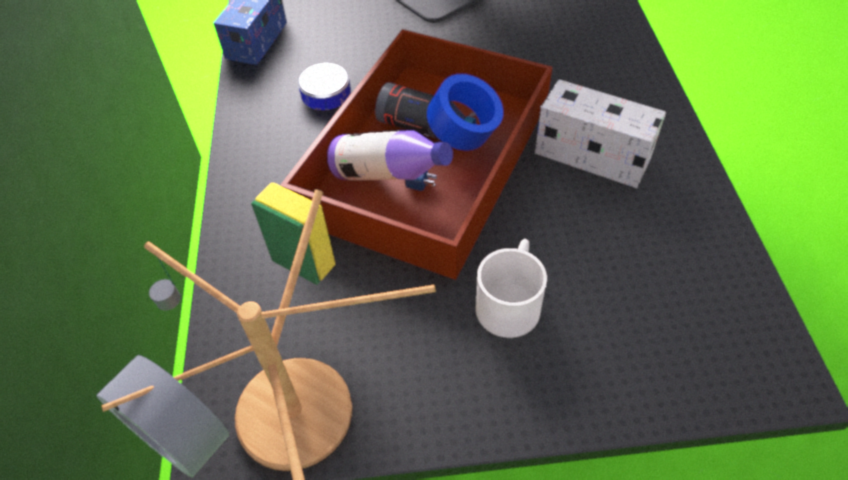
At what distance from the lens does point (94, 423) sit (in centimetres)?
114.4

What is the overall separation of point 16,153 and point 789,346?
3.553 feet

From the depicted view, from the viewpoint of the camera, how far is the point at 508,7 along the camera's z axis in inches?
50.59

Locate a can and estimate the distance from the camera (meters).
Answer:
(324, 86), 1.110 meters

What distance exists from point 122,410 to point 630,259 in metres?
0.648

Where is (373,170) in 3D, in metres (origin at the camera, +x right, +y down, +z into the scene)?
(-0.070, -0.096, 0.940)

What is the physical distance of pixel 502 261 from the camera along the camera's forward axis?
2.828 ft

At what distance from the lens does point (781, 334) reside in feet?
2.780

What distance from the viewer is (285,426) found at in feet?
2.041

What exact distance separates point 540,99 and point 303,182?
386 millimetres

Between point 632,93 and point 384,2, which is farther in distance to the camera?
point 384,2

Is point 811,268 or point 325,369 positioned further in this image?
point 811,268

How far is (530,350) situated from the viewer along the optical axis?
2.773 ft

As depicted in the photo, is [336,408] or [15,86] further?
[15,86]

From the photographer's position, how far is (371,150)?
932 millimetres

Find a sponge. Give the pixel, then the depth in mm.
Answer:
(287, 231), 752 mm

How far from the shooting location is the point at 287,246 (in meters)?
0.781

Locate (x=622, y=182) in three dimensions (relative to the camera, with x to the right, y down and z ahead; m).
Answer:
(0.293, -0.085, 1.006)

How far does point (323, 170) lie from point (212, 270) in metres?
0.218
